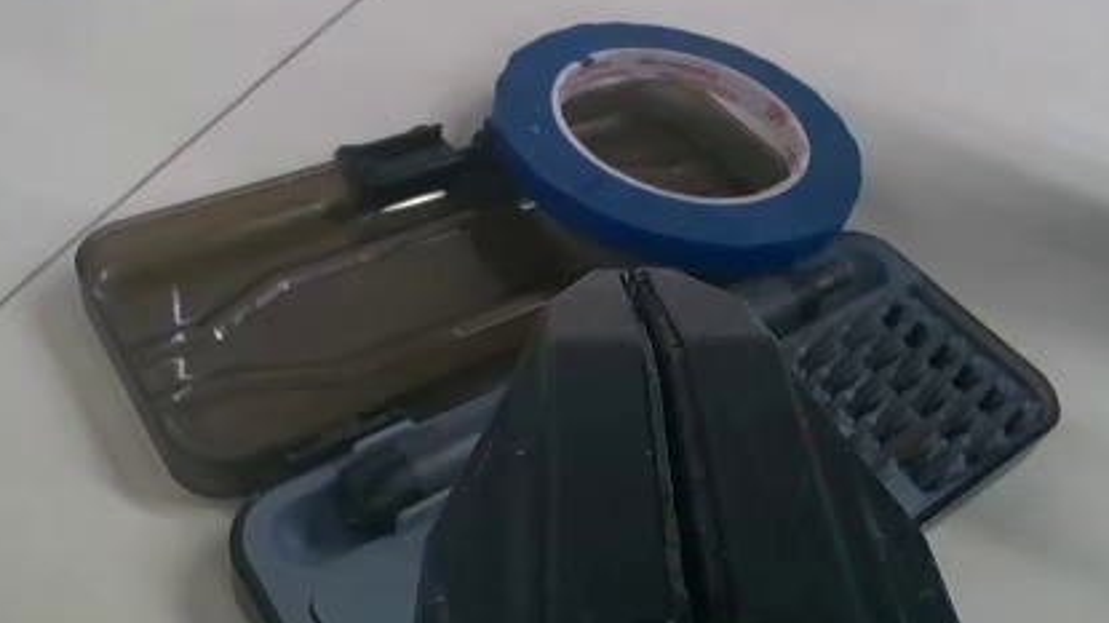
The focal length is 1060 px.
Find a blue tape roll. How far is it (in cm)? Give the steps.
Location: (704, 233)
Endpoints: (495, 89), (850, 207)
Span in the image = sqrt((850 - 495)^2 + (207 - 89)^2) = 374 px
Real span ≈ 10.8 cm
Distance from the camera = focal length * real span / span in the image = 1060 * 10.8 / 374 = 30.6 cm
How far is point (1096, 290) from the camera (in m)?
0.336
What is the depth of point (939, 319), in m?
0.285
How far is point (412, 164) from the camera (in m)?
0.308
